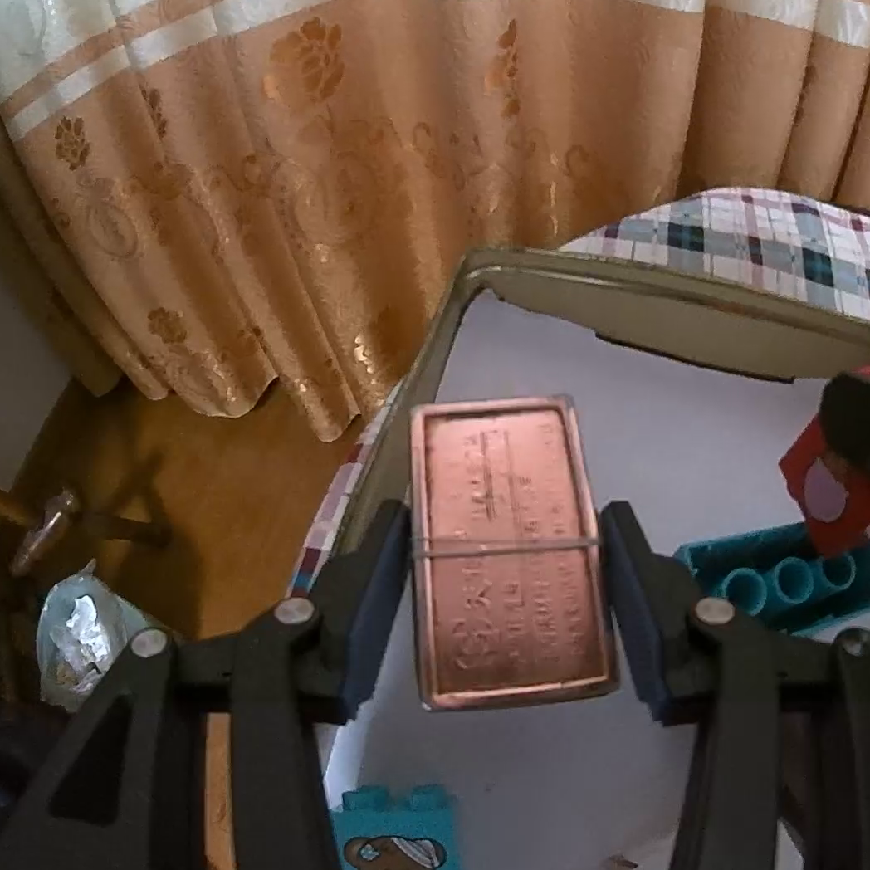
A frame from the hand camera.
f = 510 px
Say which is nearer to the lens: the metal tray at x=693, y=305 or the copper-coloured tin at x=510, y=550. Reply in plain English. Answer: The copper-coloured tin sits closer.
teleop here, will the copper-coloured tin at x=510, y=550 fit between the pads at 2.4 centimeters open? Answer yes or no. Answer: no
